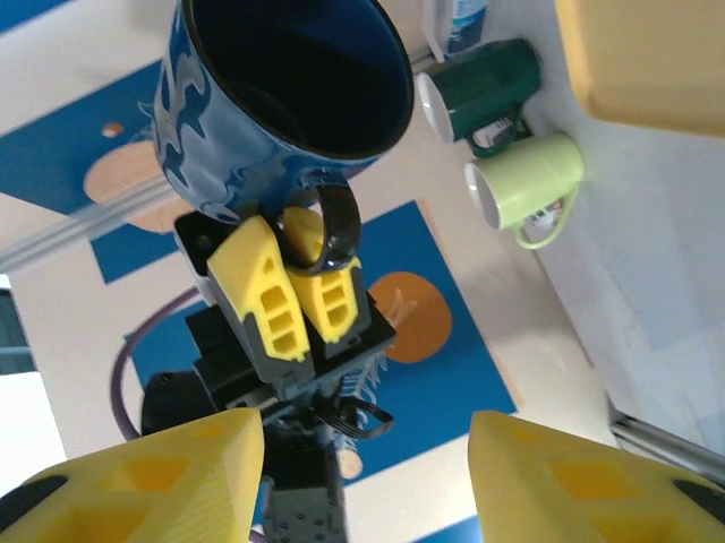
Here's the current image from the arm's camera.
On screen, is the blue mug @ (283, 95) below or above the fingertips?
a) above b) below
a
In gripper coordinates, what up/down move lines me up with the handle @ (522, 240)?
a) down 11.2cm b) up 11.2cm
a
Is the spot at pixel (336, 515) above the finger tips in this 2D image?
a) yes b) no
b
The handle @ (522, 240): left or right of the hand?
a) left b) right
b
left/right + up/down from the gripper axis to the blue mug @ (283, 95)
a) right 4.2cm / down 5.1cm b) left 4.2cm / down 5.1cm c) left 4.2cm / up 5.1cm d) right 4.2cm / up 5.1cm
c
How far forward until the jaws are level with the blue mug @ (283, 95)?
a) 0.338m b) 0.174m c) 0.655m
b
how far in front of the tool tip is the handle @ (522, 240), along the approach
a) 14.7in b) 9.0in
a
